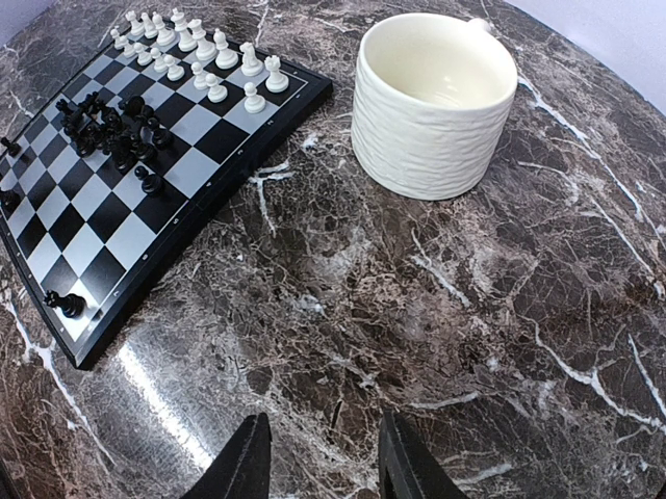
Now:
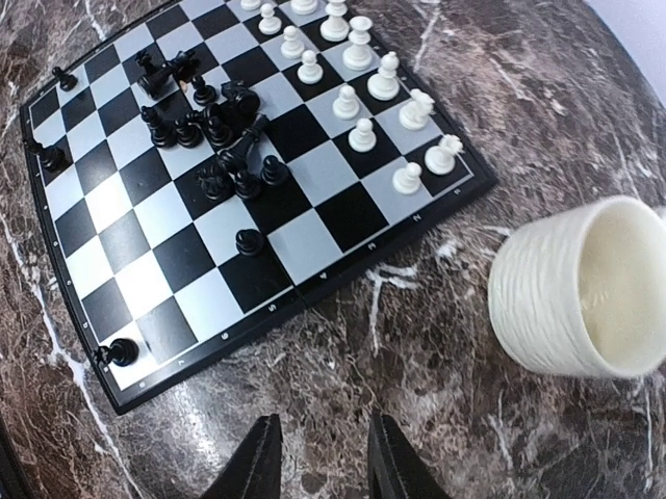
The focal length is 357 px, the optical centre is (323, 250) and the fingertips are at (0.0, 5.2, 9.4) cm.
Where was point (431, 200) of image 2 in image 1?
[278, 108]
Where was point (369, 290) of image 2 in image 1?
[254, 190]
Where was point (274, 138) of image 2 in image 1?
[158, 119]
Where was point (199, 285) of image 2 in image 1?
[121, 229]
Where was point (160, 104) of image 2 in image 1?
[81, 133]
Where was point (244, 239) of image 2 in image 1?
[143, 179]
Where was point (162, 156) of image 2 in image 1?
[86, 161]
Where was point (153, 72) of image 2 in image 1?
[70, 113]
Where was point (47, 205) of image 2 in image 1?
[9, 231]
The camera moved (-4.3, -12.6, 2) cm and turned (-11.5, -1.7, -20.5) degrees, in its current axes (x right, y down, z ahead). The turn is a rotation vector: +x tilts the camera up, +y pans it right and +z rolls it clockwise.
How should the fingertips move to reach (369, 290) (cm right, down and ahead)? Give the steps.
In image 1: (254, 190)
Lens distortion: small
With the camera's turn undone = (254, 190) rotated by (11.5, 1.7, 20.5) degrees = (301, 94)
Disparity in y = 94 − 290 = -196 px
Pixels from centre = 94 − 250 = -156 px
Depth = (focal length × move down − pixels from centre × move ahead) ÷ disparity = (357 × (-12.6) − (-156) × 2) ÷ (-196) = (-4498.2 − (-312)) ÷ (-196) = -4186.2 ÷ (-196) = 21.4 cm
Right of the camera = (x − centre x) × depth ÷ focal length = (369 − 323) × 21.4 ÷ 357 = 2.8 cm
Down from the camera = (y − centre y) × depth ÷ focal length = (290 − 250) × 21.4 ÷ 357 = 2.4 cm
From the fingertips = (right, down, depth) − fingertips = (2.8, 2.4, 21.4) − (0.0, 5.2, 9.4) = (2.8, -2.8, 12.0) cm
Is that point where the fingertips would close? no
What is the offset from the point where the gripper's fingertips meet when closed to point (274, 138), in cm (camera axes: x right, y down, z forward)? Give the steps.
In image 1: (158, 119)
Lens distortion: too large to triangulate
Depth ≈ 21.0 cm
Right of the camera ≈ -3.0 cm
Down from the camera ≈ -6.8 cm
From the fingertips = (right, down, depth) − fingertips = (-3.0, -6.8, 21.0) − (0.0, 5.2, 9.4) = (-3.0, -12.0, 11.6) cm
Is that point where the fingertips would close? no
